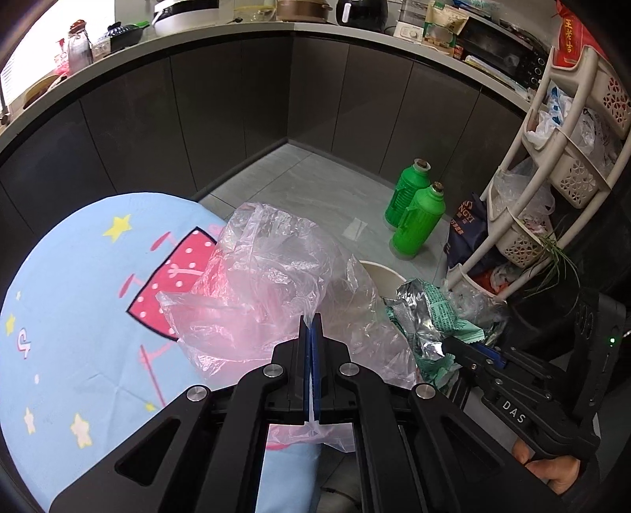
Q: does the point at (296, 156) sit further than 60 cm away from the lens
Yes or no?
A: Yes.
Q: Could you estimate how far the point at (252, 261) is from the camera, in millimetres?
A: 155
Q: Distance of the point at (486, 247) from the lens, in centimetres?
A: 59.0
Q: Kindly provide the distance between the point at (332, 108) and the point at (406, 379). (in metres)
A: 1.288
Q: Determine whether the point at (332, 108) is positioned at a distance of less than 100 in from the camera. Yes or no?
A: Yes.
